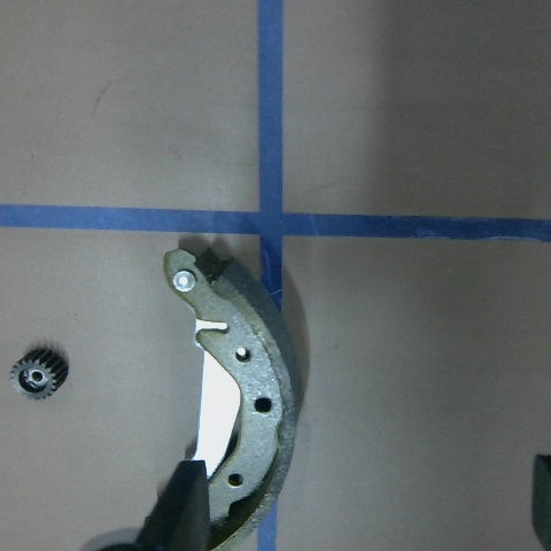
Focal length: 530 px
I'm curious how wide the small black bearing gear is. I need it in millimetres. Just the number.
23
